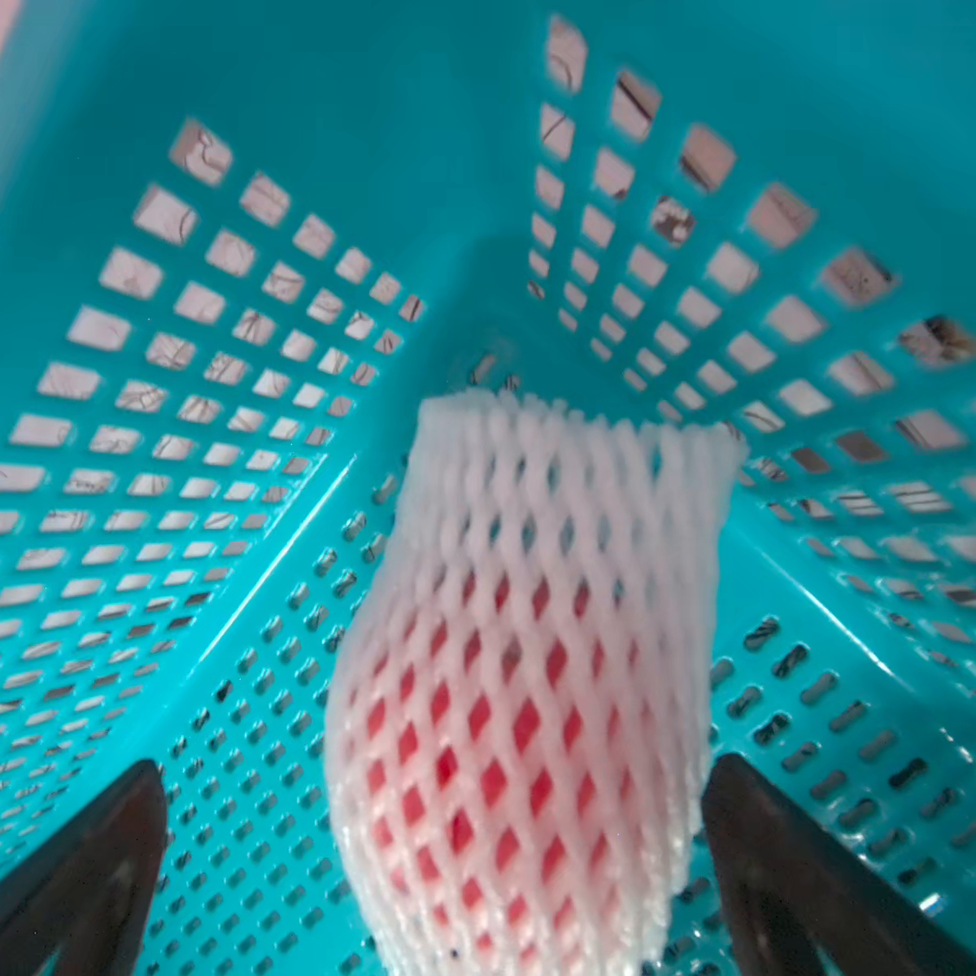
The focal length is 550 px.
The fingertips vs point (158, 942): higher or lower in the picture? Higher.
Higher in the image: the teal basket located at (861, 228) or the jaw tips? The teal basket located at (861, 228).
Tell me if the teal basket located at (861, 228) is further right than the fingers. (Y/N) Y.
